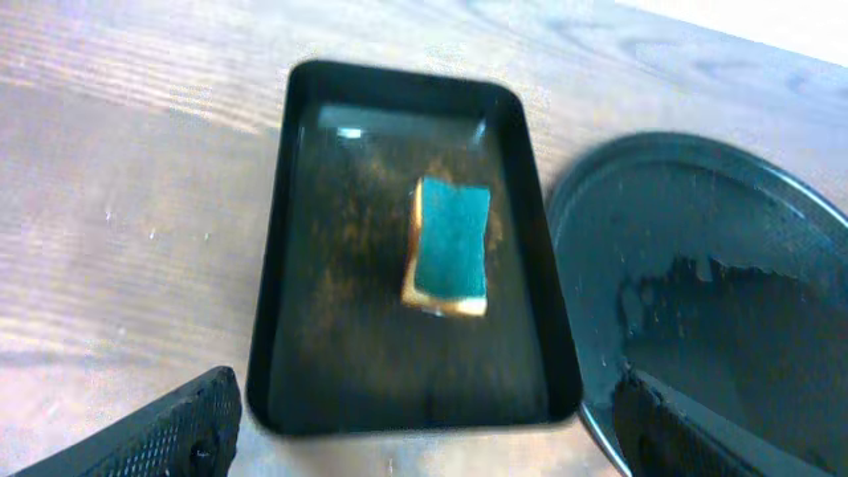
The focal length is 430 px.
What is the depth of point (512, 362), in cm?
28.3
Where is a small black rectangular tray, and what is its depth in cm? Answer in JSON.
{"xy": [366, 365], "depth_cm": 26.2}
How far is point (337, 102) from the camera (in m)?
0.355
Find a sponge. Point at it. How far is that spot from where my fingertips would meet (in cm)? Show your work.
Where the fingertips would meet: pixel (424, 391), depth: about 9.5 cm
Sponge: pixel (445, 263), depth: about 27.6 cm
Ahead = object depth - fingertip depth = 27.6 - 9.5 = 18.1 cm
Right of the fingertips: about 1.2 cm
Down from the fingertips: about -1.9 cm
Straight-line distance = sqrt(ahead^2 + right^2 + down^2) = sqrt(18.1^2 + 1.2^2 + (-1.9)^2) = 18.2 cm
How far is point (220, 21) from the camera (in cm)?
38.2
